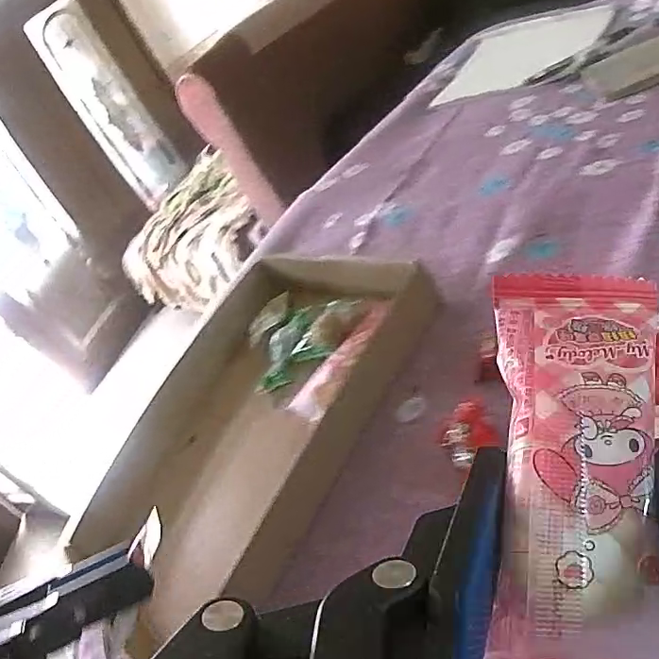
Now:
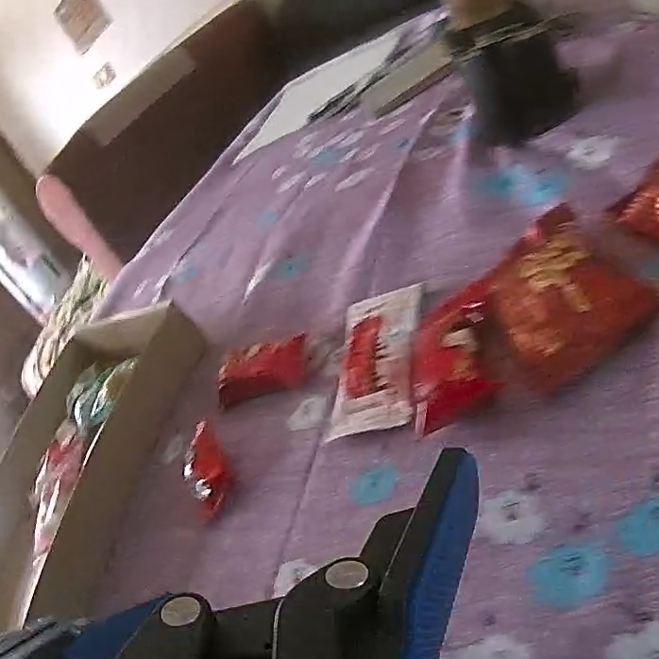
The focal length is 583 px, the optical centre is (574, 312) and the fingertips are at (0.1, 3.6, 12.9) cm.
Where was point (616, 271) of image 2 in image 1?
out of view
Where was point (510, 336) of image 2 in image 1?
out of view
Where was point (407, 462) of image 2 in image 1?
out of view
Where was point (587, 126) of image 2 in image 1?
out of view
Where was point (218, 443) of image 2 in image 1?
[484, 415]
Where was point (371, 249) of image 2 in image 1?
[645, 254]
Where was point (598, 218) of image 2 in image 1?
out of view
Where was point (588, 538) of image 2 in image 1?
out of view
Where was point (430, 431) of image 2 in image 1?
out of view
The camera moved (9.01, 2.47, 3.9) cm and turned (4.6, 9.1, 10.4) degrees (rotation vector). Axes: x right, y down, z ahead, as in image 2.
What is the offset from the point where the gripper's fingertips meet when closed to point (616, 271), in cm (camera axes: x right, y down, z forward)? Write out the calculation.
In image 1: out of view, so can't triangulate
Estimated depth ≈ 19.8 cm
Right of the camera = (x - centre x) × depth / focal length = (616 - 574) × 19.8 / 583 = 1.4 cm
Down from the camera = (y - centre y) × depth / focal length = (271 - 312) × 19.8 / 583 = -1.4 cm
Offset = (right, down, depth) - fingertips = (1.4, -1.4, 19.8) - (0.1, 3.6, 12.9) = (1.3, -5.0, 6.9) cm
Would the fingertips close on that exact spot? no
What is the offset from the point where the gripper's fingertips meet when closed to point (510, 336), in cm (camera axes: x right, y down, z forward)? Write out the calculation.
In image 1: out of view, so can't triangulate
Estimated depth ≈ 19.9 cm
Right of the camera = (x - centre x) × depth / focal length = (510 - 574) × 19.9 / 583 = -2.2 cm
Down from the camera = (y - centre y) × depth / focal length = (336 - 312) × 19.9 / 583 = 0.8 cm
Offset = (right, down, depth) - fingertips = (-2.2, 0.8, 19.9) - (0.1, 3.6, 12.9) = (-2.3, -2.8, 7.0) cm
Would the fingertips close on that exact spot? no
